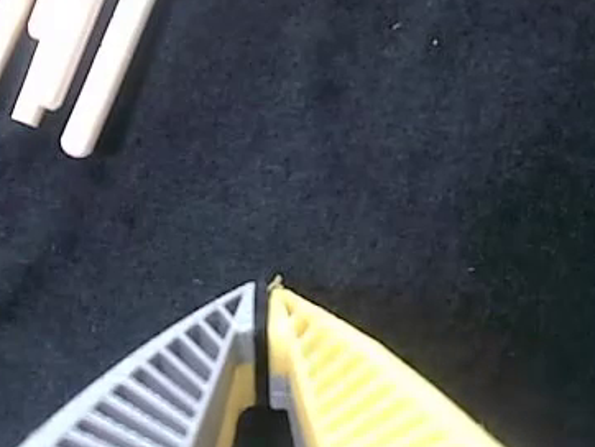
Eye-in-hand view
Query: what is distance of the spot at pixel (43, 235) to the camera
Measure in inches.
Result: ~6.4 in.
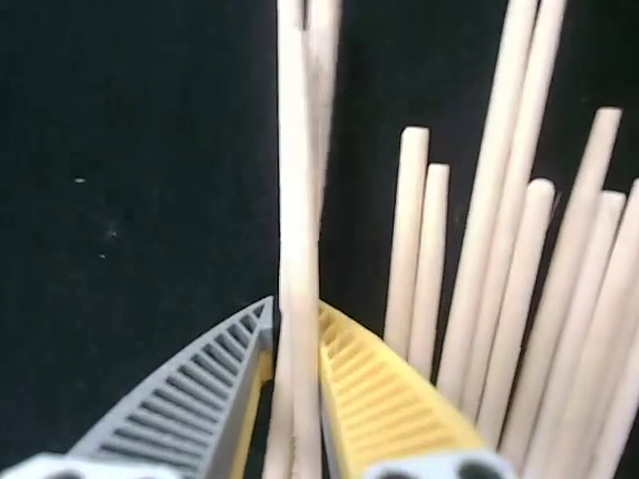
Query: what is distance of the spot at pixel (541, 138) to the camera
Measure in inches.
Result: ~4.5 in.
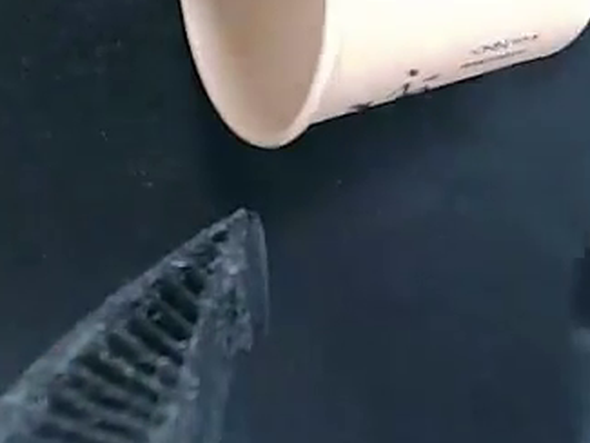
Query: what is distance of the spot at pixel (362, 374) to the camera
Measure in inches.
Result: ~9.7 in.
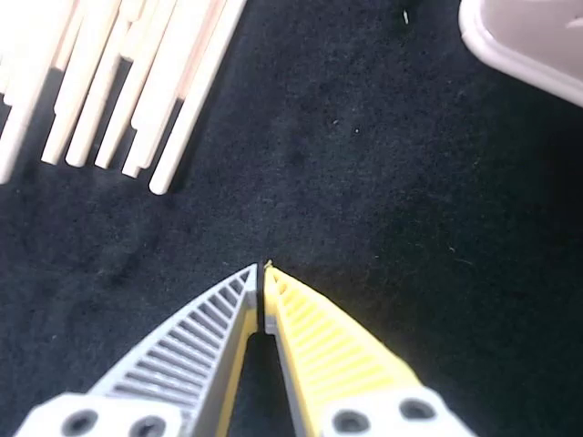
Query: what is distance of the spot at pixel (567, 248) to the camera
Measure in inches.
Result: ~5.5 in.
